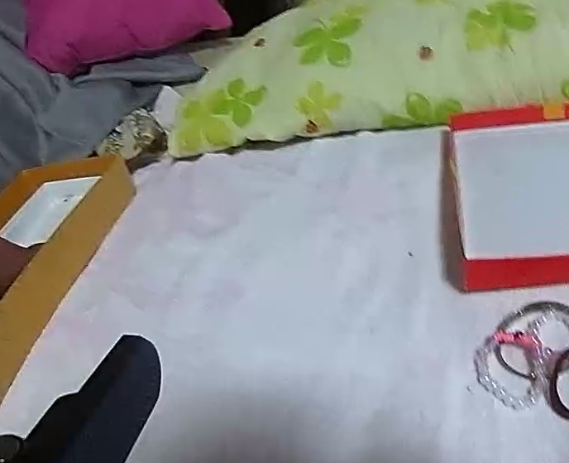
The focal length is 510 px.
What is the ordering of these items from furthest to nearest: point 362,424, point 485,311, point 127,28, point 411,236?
point 127,28 > point 411,236 > point 485,311 > point 362,424

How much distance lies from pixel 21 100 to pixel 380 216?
640mm

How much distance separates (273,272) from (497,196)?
0.22 meters

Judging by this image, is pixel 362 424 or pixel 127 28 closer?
pixel 362 424

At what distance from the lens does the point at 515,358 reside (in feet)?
1.04

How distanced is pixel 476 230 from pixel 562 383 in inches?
6.84

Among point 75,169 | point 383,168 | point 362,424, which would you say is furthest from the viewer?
point 75,169

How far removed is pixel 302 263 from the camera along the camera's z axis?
459 millimetres

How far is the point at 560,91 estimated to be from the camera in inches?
21.43

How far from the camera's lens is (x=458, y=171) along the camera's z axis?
0.50 m

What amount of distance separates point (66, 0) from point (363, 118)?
62.7cm

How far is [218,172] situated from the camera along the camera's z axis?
65.5 cm

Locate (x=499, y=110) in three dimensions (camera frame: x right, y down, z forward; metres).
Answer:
(0.249, -0.141, 0.543)

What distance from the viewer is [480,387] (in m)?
0.31

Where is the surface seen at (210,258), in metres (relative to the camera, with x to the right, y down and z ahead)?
(-0.074, 0.027, 0.503)

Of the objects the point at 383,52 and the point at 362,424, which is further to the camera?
the point at 383,52

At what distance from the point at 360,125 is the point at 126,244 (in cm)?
32.6

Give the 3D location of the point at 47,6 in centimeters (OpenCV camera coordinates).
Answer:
(-47.7, -41.6, 83.9)

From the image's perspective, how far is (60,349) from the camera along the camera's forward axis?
456 millimetres

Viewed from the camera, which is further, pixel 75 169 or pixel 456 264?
pixel 75 169

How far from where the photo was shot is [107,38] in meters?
0.84

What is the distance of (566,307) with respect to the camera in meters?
0.32
